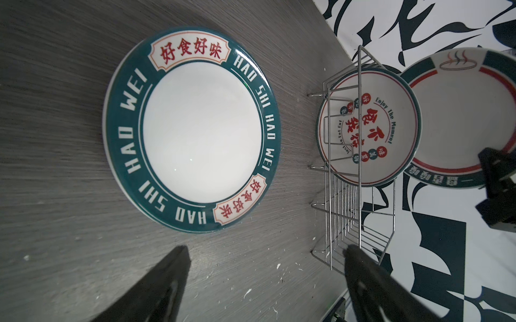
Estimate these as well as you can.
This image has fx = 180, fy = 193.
(1) Estimate the distance from the camera to the lettered plate @ x=192, y=129.
[a] 0.126 m
[b] 0.195 m
Solution: [b] 0.195 m
(2) Tell me how wide the lettered plate @ x=192, y=129 is.
[a] 0.614 m
[b] 0.200 m
[c] 0.423 m
[d] 0.291 m
Solution: [b] 0.200 m
